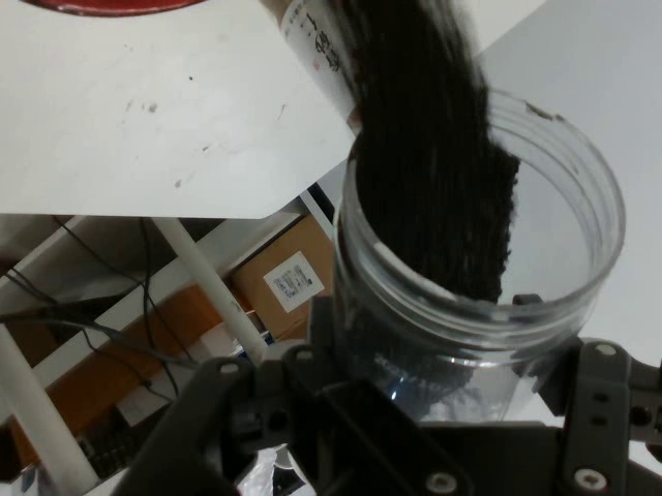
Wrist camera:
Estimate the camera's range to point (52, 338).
Approximately 148.4 cm.
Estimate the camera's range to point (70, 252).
Approximately 132.2 cm.
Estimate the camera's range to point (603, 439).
Approximately 10.4 cm.
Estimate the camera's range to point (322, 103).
Approximately 54.1 cm.
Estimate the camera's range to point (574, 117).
Approximately 80.5 cm.
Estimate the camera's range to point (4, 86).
Approximately 27.9 cm.
